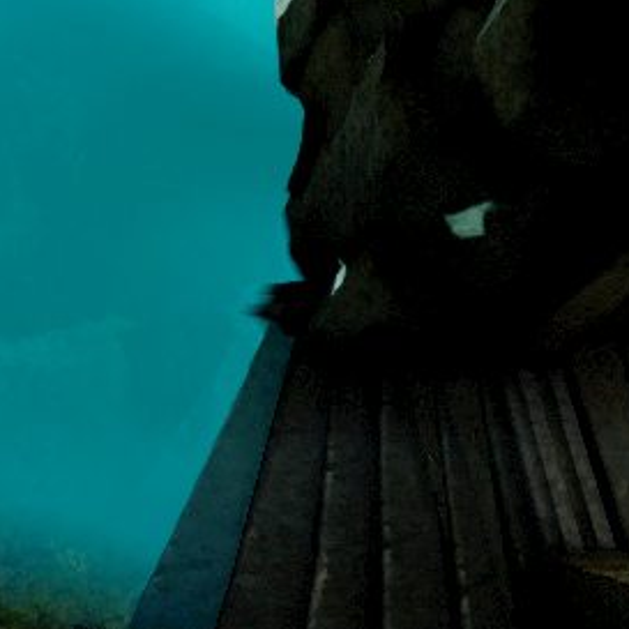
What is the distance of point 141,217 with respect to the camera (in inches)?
379

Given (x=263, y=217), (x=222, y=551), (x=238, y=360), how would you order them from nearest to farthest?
1. (x=222, y=551)
2. (x=238, y=360)
3. (x=263, y=217)

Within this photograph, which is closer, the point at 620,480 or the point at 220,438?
the point at 620,480

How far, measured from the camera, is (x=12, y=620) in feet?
22.8

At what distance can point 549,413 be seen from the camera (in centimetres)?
706

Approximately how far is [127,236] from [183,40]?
12.2 feet

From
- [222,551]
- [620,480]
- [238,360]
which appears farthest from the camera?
[238,360]

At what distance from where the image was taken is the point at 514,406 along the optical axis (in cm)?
715

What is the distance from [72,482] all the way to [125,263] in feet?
8.80

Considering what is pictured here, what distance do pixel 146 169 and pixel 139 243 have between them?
3.88 feet

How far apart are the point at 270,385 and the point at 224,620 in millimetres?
2347

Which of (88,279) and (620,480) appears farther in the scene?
(88,279)

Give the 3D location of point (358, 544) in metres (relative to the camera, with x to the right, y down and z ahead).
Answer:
(0.44, 2.11, 7.36)

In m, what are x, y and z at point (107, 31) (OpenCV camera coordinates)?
(-3.08, -4.25, 10.70)

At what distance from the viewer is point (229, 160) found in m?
10.4

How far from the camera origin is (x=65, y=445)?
26.5ft

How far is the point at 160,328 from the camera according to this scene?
29.6ft

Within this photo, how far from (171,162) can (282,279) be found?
2295mm

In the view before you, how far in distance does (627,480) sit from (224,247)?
217 inches

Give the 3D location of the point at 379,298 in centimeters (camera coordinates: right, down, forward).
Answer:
(61, -18, 684)

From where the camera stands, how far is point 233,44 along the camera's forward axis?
1140cm

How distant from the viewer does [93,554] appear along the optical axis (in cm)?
750

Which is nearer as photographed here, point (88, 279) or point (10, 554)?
point (10, 554)
